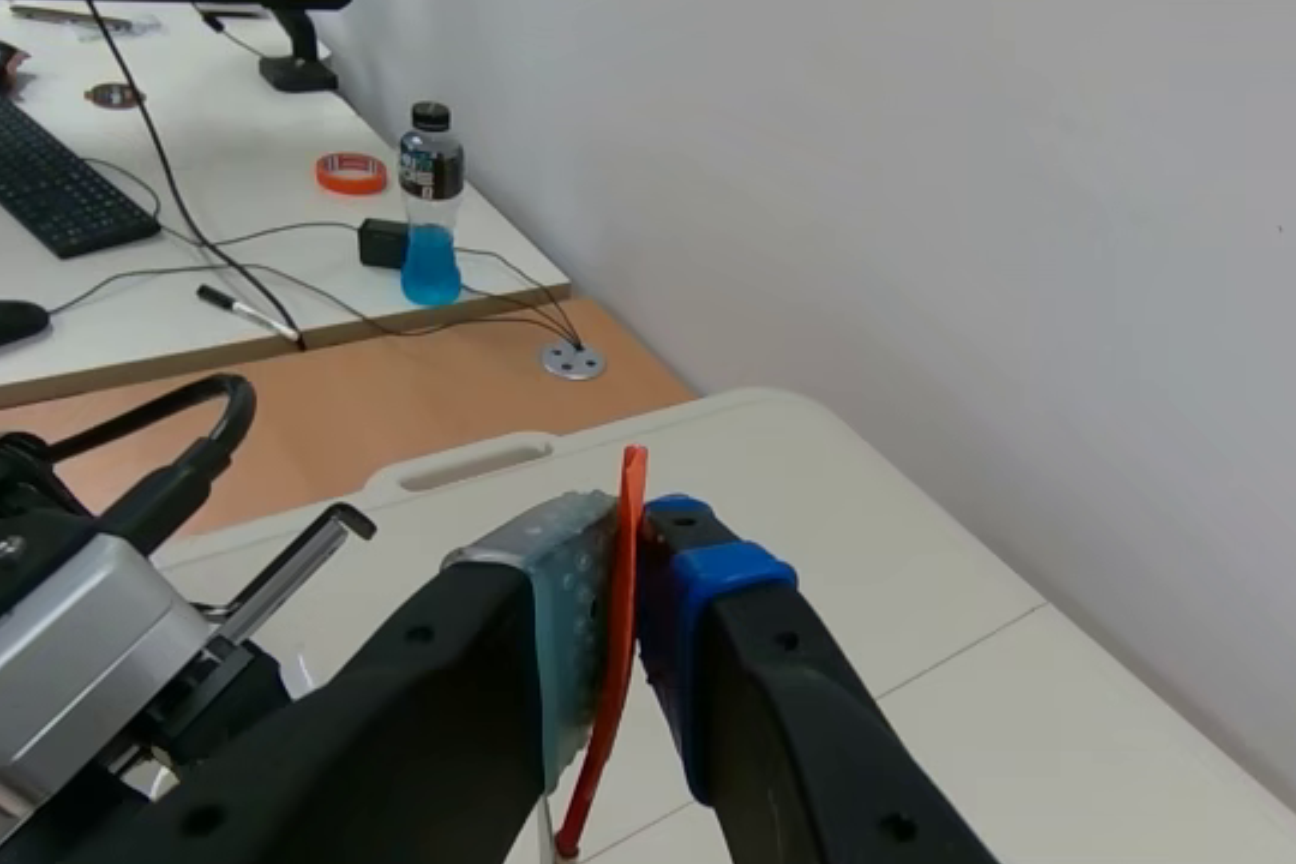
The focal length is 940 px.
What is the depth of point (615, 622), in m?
0.124
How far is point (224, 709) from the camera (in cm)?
22.4
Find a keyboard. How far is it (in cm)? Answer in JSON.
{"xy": [18, 162], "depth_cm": 111.0}
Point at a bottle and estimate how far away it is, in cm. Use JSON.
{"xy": [433, 169], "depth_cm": 98.4}
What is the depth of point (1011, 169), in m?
0.681
